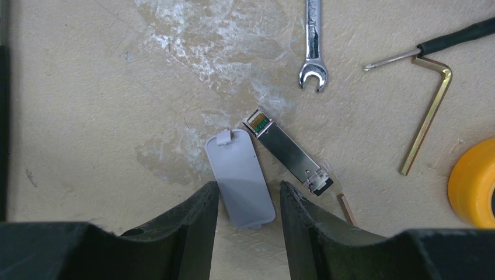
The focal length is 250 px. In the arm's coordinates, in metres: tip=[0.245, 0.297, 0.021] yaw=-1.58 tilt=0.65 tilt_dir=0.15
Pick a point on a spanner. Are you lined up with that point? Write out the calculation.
Spanner: pixel (313, 68)
Going straight down, the gripper lands at: (249, 186)
Gap right in the picture ≈ 0.033 m
Gap up in the picture ≈ 0.067 m
Picture right, in the arm's axes = (cos(yaw), sin(yaw)) = (cos(-1.58), sin(-1.58)) = (-0.009, -1.000)
Picture up, in the arm's axes = (-sin(yaw), cos(yaw)) = (1.000, -0.009)
Move = gap right × picture right + gap up × picture up = 0.033 × (-0.009, -1.000) + 0.067 × (1.000, -0.009) = (0.067, -0.034) m
Goal = tip + move = (0.245, 0.297) + (0.067, -0.034) = (0.312, 0.263) m
Distance to move = √(0.067² + (-0.034)²) = 0.075 m
Lined up (within 0.02 m)? 0.075 ≥ 0.02, so no
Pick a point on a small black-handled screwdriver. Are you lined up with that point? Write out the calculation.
Small black-handled screwdriver: pixel (478, 30)
Going straight down, the gripper lands at: (249, 186)
Gap right in the picture ≈ 0.110 m
Gap up in the picture ≈ 0.084 m
Picture right, in the arm's axes = (cos(yaw), sin(yaw)) = (cos(-1.58), sin(-1.58)) = (-0.009, -1.000)
Picture up, in the arm's axes = (-sin(yaw), cos(yaw)) = (1.000, -0.009)
Move = gap right × picture right + gap up × picture up = 0.110 × (-0.009, -1.000) + 0.084 × (1.000, -0.009) = (0.083, -0.111) m
Goal = tip + move = (0.245, 0.297) + (0.083, -0.111) = (0.328, 0.186) m
Distance to move = √(0.083² + (-0.111)²) = 0.139 m
Lined up (within 0.02 m)? 0.139 ≥ 0.02, so no
